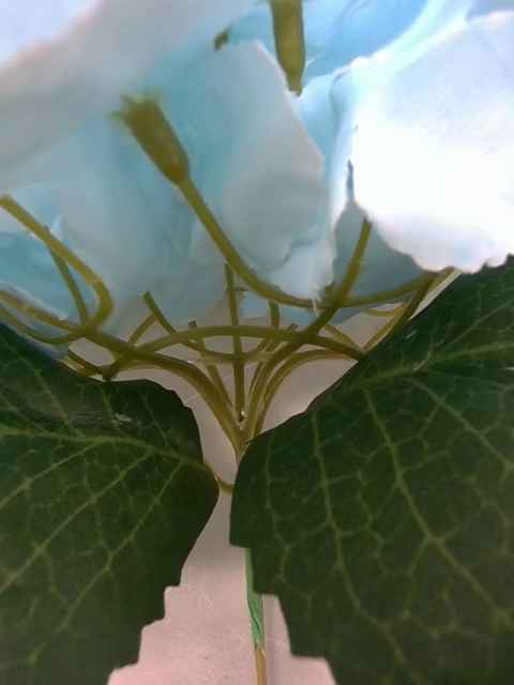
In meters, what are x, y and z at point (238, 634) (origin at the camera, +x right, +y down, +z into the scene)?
(-0.005, 0.083, 0.118)

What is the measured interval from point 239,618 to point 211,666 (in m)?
0.016

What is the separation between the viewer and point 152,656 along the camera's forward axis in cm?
11.6

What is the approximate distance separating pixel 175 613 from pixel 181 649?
0.010 meters

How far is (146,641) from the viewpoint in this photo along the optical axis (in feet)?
0.383

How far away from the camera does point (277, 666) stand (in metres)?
0.120

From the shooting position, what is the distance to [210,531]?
116mm

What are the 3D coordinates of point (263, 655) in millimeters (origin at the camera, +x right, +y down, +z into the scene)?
(3, 90, 119)

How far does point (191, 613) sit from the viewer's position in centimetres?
11.7

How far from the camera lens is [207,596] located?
117mm

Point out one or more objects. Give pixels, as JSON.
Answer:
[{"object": "leaves", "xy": [397, 482]}, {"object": "blue petals", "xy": [246, 162]}]

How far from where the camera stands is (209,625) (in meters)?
0.117

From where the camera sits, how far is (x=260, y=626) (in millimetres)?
118
